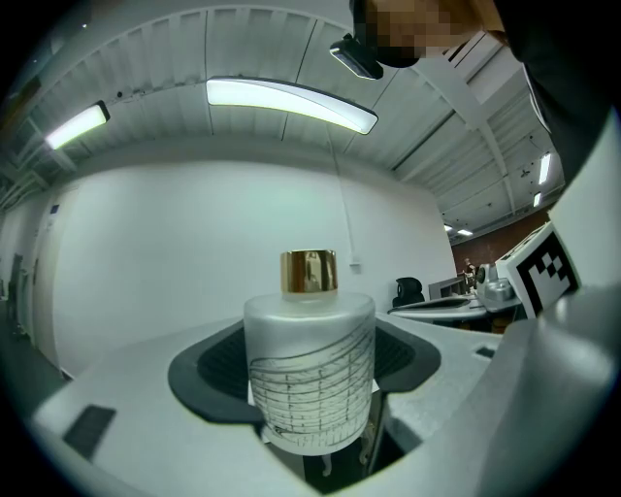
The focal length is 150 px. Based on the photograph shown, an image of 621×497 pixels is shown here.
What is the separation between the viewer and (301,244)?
105.2 cm

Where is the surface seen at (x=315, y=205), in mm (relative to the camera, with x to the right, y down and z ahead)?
(45, -350, 1198)

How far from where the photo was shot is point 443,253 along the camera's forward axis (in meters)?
1.668

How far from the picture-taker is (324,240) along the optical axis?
3.677 feet

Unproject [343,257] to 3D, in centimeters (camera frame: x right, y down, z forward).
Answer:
(26.2, 8.4, 112.4)

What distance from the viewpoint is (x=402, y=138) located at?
1320mm

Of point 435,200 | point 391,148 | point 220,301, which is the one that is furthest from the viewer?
point 435,200

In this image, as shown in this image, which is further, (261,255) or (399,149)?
(399,149)

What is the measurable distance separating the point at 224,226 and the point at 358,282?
106.7cm

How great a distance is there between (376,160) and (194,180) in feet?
6.781

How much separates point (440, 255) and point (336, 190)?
168.1 cm

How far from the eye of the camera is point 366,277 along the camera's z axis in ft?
3.726

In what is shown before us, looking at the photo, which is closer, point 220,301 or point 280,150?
point 220,301

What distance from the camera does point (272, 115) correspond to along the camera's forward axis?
1096 mm

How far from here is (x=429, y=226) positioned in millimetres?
1715

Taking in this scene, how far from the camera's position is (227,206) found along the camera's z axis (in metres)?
0.963

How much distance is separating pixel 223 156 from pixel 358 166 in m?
1.448

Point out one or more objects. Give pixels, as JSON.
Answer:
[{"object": "gold cap", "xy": [309, 272]}, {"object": "small frosted bottle", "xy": [309, 374]}]
